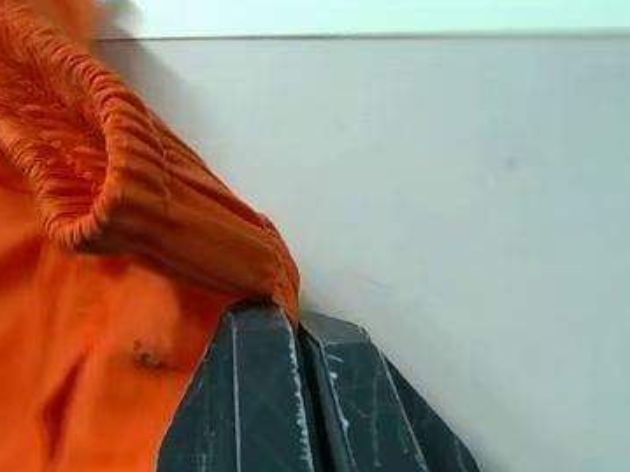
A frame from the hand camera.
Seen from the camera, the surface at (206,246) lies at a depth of 0.086 meters.
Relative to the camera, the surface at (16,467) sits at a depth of 0.163 meters.
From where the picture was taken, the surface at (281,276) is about 0.093 meters away.
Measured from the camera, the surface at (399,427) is 0.066 meters away.
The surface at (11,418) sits 0.178 meters from the camera.
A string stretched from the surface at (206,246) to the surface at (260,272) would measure 0.009 meters.
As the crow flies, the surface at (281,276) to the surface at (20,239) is 0.165 meters.
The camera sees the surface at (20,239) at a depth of 0.226 meters.
